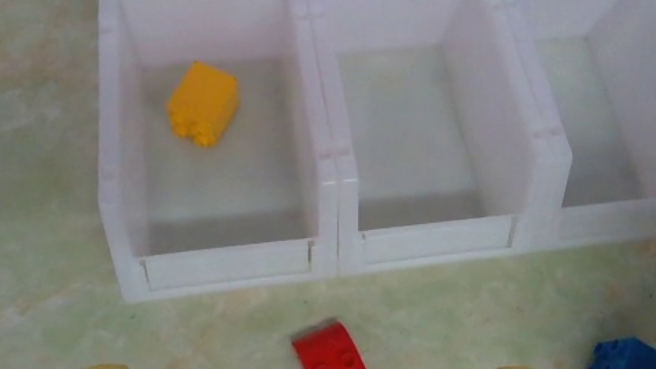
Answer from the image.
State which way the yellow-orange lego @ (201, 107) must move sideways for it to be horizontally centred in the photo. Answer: right
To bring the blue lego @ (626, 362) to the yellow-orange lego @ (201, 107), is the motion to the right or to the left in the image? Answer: left
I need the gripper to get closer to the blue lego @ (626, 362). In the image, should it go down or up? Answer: down
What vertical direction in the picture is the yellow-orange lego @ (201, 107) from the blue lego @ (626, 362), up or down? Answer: up
